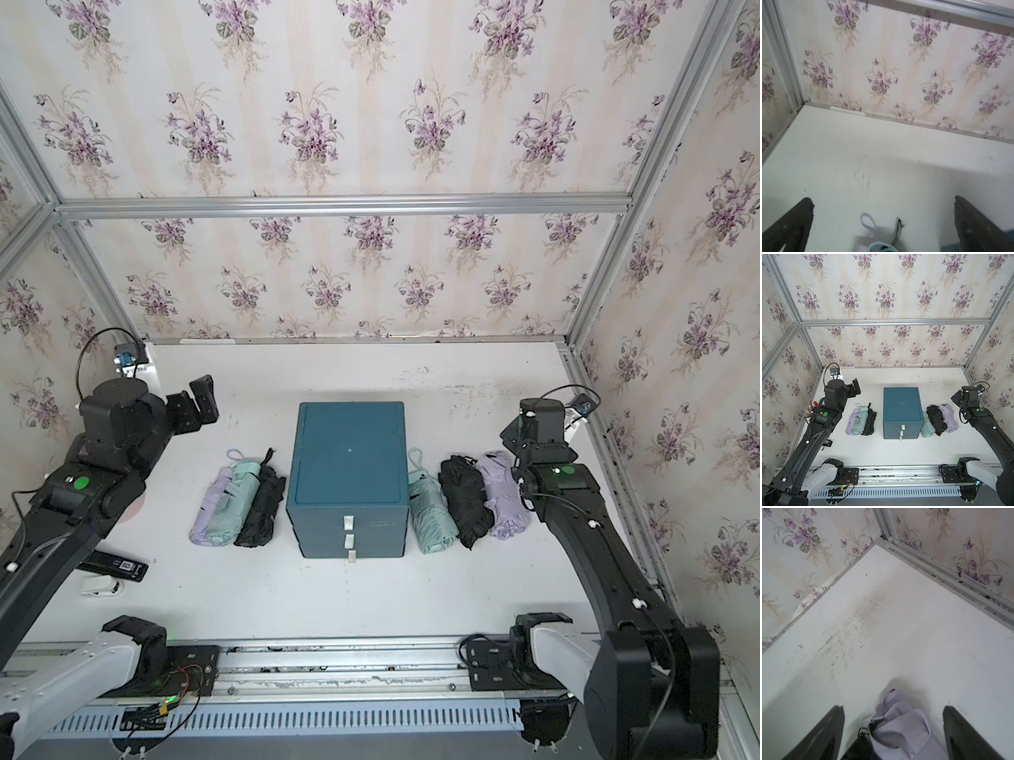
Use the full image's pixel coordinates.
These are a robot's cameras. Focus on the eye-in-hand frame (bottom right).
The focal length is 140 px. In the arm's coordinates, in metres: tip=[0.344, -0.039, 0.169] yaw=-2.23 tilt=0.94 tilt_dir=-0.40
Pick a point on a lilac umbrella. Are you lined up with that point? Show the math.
Lilac umbrella: at (902, 728)
Going straight down, the gripper lands at: (919, 708)
Offset right in the picture ~ -0.021 m
Offset up in the picture ~ -0.022 m
Picture right, in the arm's axes = (cos(yaw), sin(yaw)) = (cos(-2.23), sin(-2.23)) = (-0.612, -0.790)
Picture up, in the arm's axes = (-sin(yaw), cos(yaw)) = (0.790, -0.612)
Move = offset right * picture right + offset up * picture up = -0.021 * (-0.612, -0.790) + (-0.022) * (0.790, -0.612) = (-0.005, 0.030) m
Target = tip + move = (0.344, -0.039) + (-0.005, 0.030) = (0.339, -0.009) m
Length of the move = sqrt((-0.005)**2 + 0.030**2) = 0.030 m
Lined up (within 0.02 m)? 0.030 >= 0.02, so no
